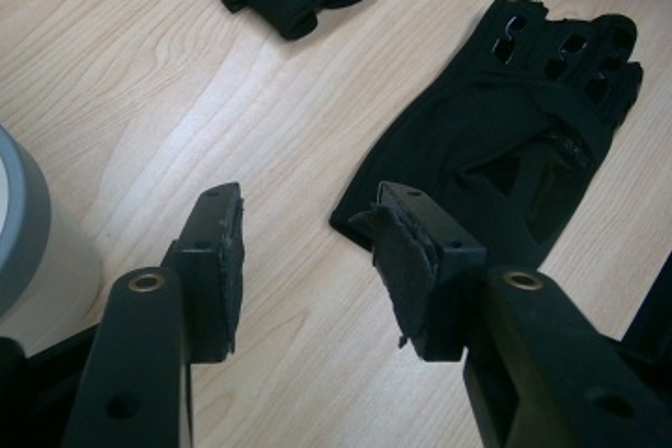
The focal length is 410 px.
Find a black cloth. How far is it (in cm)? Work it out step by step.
Pixel: (497, 142)
Edges: (425, 90), (585, 186)
Apparent size = √((585 − 425)² + (186 − 90)²) = 187 px
True size ≈ 9.6 cm
Distance = focal length × true size ÷ apparent size = 410 × 9.6 ÷ 187 = 21.0 cm
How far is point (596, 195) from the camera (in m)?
0.22
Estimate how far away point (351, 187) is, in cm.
20.6
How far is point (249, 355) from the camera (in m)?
0.18
